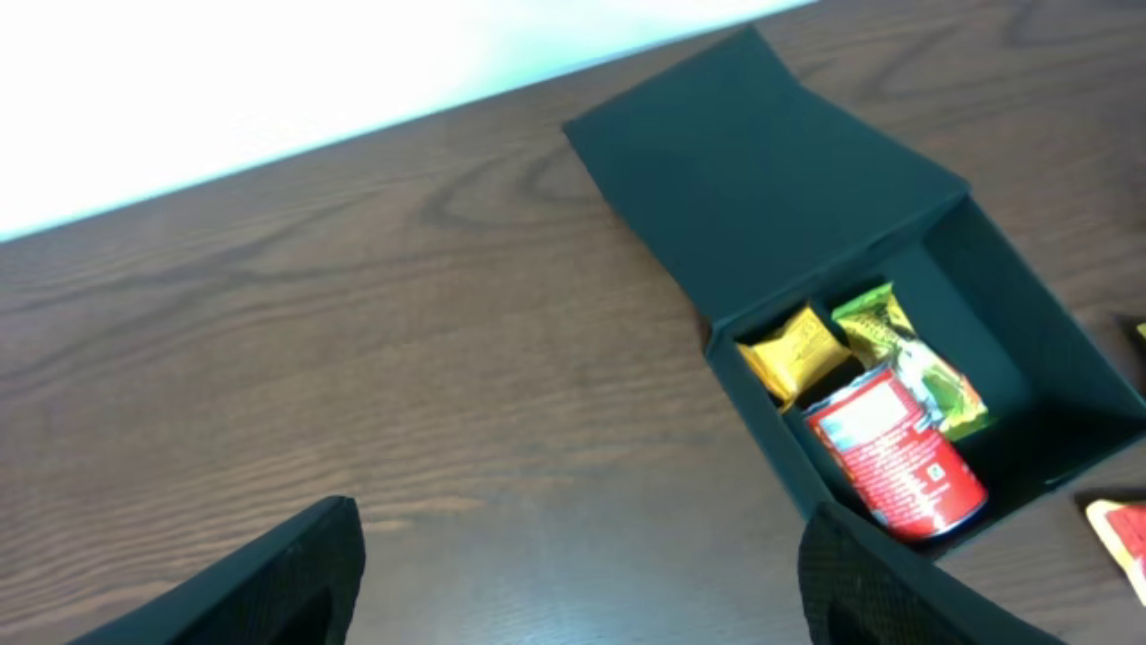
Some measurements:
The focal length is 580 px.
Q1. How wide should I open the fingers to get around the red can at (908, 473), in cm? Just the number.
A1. 6.5

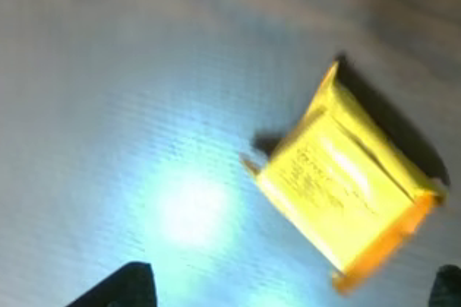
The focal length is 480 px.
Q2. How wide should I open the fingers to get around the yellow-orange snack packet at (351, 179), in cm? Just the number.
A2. 6.3

